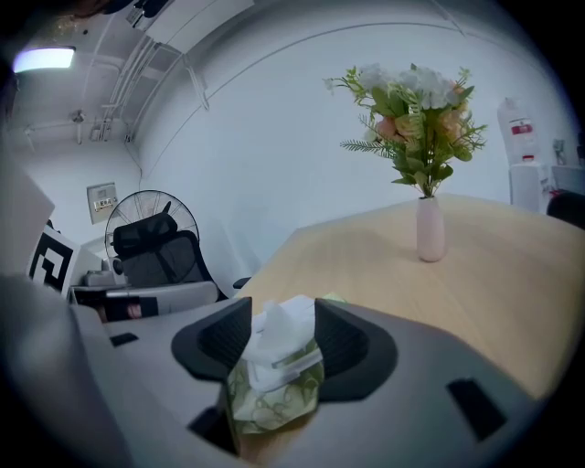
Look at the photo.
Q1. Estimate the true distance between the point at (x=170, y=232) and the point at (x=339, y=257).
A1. About 33.2 inches.

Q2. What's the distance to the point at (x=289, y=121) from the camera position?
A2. About 29.3 inches.

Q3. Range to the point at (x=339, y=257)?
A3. About 14.6 inches.

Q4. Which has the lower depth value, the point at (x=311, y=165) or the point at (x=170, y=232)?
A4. The point at (x=170, y=232).

